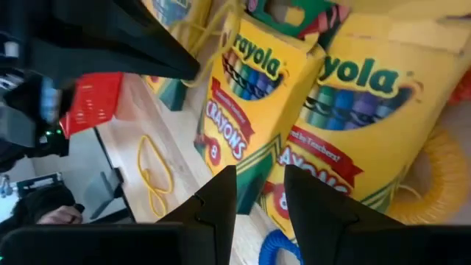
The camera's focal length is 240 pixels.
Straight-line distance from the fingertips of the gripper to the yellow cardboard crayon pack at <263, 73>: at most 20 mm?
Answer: Nope.
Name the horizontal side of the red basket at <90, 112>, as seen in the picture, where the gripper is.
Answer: Right.
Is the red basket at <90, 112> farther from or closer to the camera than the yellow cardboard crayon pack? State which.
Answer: Farther.
